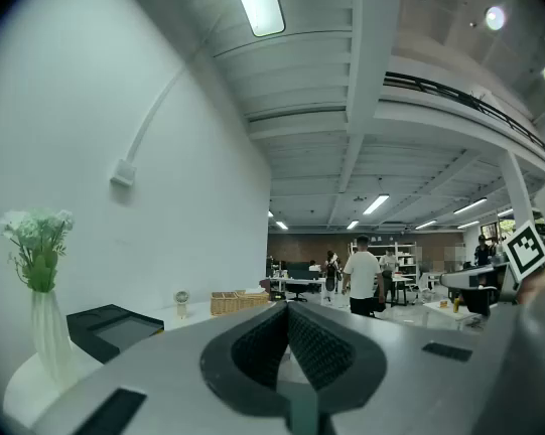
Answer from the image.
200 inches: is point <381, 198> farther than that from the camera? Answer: no
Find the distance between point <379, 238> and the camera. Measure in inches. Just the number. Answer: 179
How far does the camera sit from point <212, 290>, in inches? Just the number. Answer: 41
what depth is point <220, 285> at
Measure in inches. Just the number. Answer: 45
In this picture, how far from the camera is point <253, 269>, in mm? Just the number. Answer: 1814
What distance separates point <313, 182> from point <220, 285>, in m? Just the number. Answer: 2.83
